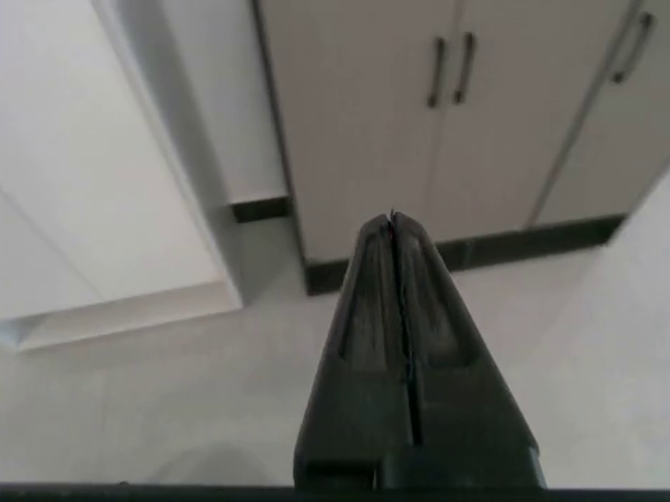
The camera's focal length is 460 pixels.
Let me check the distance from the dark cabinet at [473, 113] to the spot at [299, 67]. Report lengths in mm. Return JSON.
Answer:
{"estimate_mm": 350}
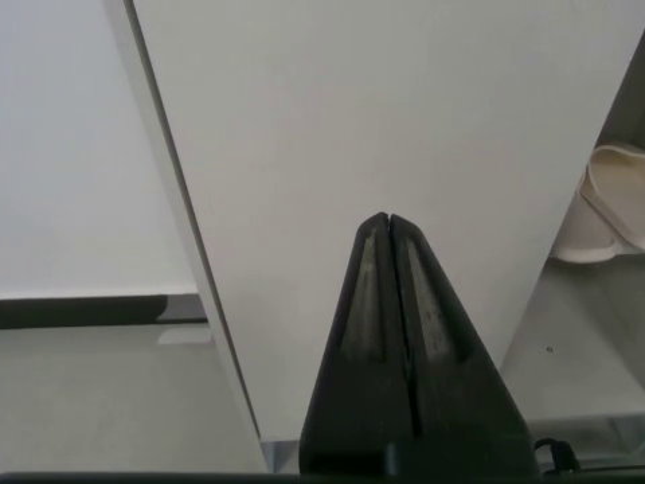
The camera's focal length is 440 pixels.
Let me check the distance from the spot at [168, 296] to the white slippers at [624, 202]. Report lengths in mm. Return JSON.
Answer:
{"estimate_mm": 744}
